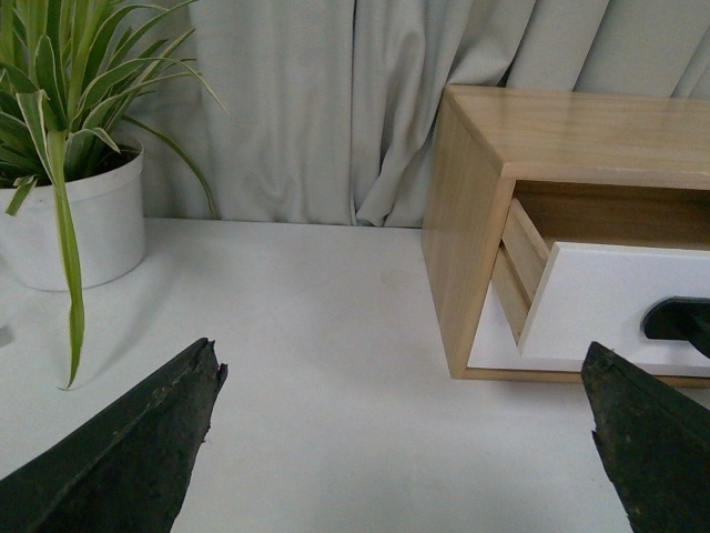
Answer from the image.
- Is the drawer @ <611, 311> less than 8 centimeters away from the gripper tips or not? Return a boolean.
= False
- How far is the white pot @ <83, 222> laterally from where the fingertips are? Measure in centimeters. Positive means right.
= -28.1
- how far forward along the approach axis is the white pot @ <83, 222> relative to the finger tips
Measure in centimeters.
= 32.8
